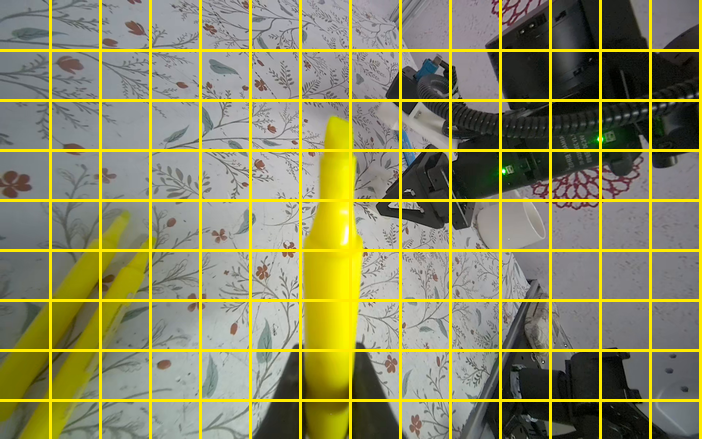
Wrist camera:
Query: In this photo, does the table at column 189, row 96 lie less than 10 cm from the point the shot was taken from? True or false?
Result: False
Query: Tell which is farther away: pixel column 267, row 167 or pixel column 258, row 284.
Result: Pixel column 267, row 167
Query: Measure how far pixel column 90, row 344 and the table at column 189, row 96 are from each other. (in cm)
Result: 20.3 cm
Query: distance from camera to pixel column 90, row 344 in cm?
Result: 14.1 cm
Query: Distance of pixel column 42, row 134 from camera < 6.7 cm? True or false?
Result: False
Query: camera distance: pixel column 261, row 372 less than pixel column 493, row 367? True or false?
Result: True
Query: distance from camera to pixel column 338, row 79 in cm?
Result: 38.8 cm
